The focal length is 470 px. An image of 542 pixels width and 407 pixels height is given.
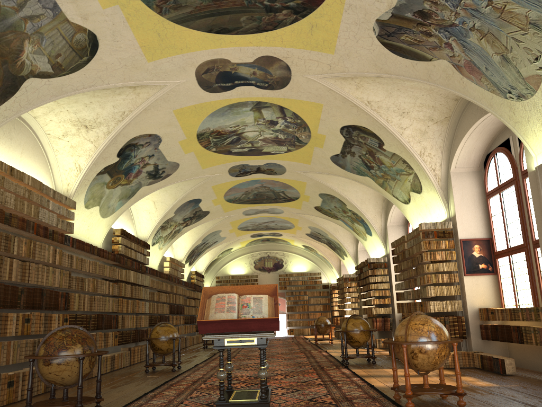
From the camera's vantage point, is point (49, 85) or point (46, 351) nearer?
point (46, 351)

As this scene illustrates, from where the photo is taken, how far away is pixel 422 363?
24.0ft

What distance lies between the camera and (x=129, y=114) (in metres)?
12.5

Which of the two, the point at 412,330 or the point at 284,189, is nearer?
the point at 412,330

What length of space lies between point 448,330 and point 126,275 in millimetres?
11287

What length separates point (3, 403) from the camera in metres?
8.69

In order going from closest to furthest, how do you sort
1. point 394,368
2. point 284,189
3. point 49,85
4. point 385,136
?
point 394,368 < point 49,85 < point 385,136 < point 284,189

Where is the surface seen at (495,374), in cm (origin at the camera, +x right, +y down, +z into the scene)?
(505, 363, 1055)

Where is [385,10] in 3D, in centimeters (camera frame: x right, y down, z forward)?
(214, -377, 876)

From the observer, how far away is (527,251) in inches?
430

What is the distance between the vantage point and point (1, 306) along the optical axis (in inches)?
370

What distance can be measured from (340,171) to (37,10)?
1206 centimetres

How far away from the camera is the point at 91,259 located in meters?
15.6

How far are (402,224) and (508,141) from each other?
9523 mm

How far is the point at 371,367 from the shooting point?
1291 centimetres

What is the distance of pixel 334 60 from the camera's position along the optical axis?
1087cm

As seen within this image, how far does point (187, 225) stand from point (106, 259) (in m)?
9.10

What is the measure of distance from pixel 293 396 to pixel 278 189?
14831mm

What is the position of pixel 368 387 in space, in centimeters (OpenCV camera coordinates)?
(192, 343, 926)

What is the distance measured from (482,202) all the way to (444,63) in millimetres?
5188

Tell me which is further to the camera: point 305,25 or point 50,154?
point 50,154

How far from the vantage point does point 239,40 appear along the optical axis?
10.5 metres

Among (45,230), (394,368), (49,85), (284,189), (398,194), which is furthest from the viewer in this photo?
(284,189)
